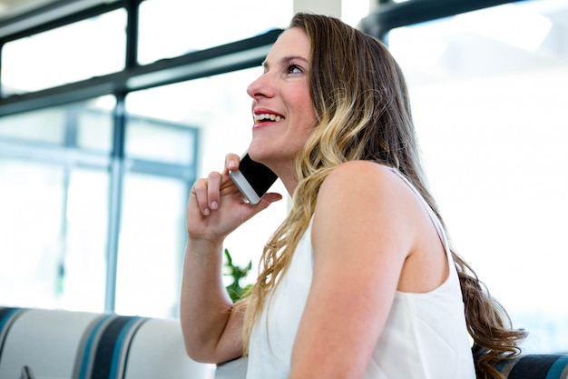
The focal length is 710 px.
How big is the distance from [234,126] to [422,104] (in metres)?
1.33

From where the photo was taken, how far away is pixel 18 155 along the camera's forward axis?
4.82 meters

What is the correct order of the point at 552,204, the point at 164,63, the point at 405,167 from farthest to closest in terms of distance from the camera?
the point at 164,63, the point at 552,204, the point at 405,167

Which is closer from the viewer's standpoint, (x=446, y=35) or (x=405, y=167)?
(x=405, y=167)

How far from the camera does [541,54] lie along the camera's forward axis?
100 inches

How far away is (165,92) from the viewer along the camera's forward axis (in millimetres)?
4113

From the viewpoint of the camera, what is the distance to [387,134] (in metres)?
1.25

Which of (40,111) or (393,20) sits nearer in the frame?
(393,20)

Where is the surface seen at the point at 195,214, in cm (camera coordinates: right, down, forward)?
(-20, 5, 157)

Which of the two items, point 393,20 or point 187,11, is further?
point 187,11

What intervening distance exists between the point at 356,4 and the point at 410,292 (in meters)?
1.95

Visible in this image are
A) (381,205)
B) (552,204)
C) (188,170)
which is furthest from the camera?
(188,170)

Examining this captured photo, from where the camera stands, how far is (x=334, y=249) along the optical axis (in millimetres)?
909

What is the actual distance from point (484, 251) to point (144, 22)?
2.31m

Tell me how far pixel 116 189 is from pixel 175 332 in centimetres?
275

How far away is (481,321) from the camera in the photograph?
47.9 inches

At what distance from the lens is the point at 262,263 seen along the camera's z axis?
4.31 feet

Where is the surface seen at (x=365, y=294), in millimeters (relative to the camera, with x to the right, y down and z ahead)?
(100, 130, 869)

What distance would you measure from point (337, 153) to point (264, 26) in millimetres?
2226

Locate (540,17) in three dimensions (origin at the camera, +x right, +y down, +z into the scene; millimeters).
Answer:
(914, -611, 2514)

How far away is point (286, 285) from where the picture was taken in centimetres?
111

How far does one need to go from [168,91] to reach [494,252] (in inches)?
87.6

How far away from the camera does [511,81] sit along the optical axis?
2.59m
